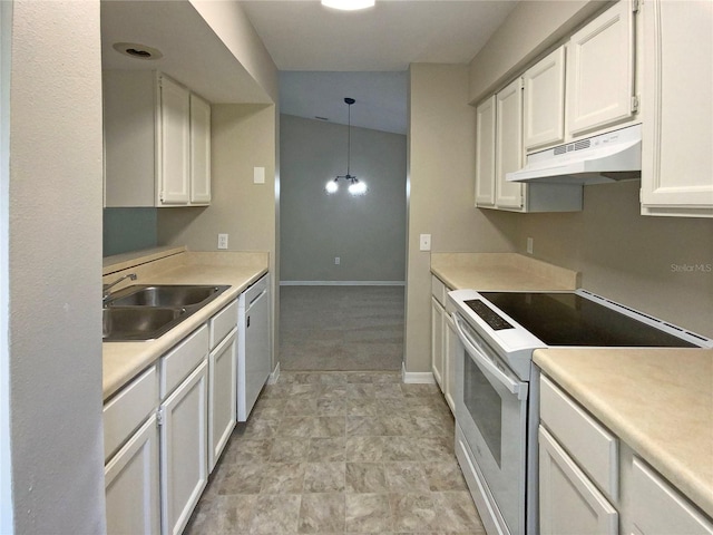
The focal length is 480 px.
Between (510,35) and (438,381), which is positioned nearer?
(510,35)

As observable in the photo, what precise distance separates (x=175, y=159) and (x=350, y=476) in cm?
200

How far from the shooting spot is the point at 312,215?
26.7ft

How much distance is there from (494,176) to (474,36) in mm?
852

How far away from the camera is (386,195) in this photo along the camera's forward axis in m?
8.13

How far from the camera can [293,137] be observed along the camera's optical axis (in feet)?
26.3

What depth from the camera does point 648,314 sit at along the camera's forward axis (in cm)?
186

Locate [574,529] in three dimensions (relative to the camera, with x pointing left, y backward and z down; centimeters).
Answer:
(-55, -120, 66)

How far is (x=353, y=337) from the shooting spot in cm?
493

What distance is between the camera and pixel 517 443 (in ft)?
4.95

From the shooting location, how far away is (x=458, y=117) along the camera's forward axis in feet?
11.3

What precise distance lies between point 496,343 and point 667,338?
580 millimetres

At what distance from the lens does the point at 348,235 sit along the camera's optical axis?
8180mm

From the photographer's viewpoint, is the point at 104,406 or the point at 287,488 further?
the point at 287,488

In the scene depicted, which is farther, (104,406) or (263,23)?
(263,23)

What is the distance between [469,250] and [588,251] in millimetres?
1186

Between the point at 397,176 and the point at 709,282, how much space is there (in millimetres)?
6776

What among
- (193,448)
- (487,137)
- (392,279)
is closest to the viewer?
(193,448)

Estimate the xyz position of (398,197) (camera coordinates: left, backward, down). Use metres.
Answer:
(-0.71, -8.15, -1.19)

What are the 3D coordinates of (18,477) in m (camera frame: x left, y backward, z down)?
(0.51, -0.71, 0.31)

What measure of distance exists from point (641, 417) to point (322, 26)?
2.56m

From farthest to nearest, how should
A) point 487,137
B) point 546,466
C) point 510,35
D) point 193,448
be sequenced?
1. point 487,137
2. point 510,35
3. point 193,448
4. point 546,466

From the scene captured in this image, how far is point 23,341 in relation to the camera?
72 cm
